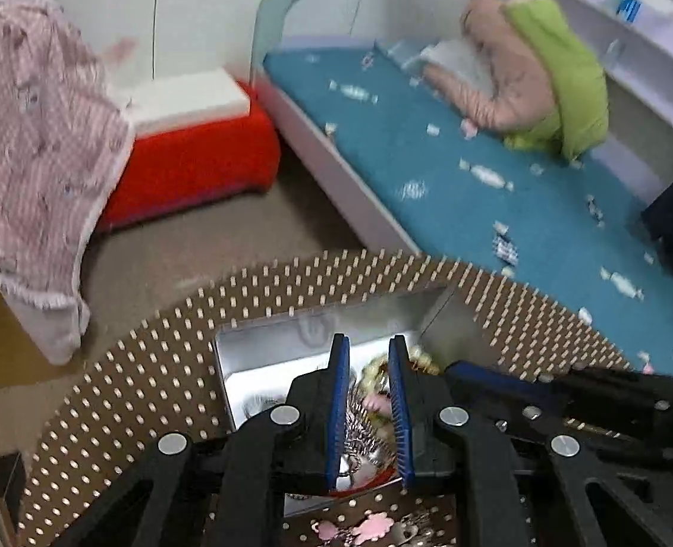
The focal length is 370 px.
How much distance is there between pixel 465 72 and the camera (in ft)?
3.640

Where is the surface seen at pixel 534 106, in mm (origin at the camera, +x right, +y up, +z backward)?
(632, 537, -966)

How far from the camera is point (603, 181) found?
1.138m

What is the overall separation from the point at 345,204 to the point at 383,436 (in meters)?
0.783

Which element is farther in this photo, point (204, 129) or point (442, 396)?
point (204, 129)

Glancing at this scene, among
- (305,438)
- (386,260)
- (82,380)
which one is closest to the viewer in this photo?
(305,438)

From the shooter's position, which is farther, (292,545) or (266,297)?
(266,297)

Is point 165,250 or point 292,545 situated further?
point 165,250

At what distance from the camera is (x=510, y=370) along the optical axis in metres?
0.261

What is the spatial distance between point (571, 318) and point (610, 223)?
96.8 centimetres

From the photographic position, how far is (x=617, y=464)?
8.1 cm

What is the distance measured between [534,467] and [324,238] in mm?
1217

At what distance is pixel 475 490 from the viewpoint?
0.055 m

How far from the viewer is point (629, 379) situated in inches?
5.28

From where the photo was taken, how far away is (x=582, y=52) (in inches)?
35.11

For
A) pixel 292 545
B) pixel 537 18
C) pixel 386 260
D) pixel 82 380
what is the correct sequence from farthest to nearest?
pixel 537 18, pixel 386 260, pixel 82 380, pixel 292 545

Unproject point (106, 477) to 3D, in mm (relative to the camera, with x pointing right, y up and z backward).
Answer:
(-142, -125, -163)

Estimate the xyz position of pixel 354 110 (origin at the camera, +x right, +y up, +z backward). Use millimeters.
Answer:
(48, 481, -1009)

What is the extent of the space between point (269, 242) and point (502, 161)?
80.3cm

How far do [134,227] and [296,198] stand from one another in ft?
2.007

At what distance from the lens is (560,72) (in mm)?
894

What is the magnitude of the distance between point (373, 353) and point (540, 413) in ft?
0.456

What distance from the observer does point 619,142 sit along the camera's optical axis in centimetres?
113.4
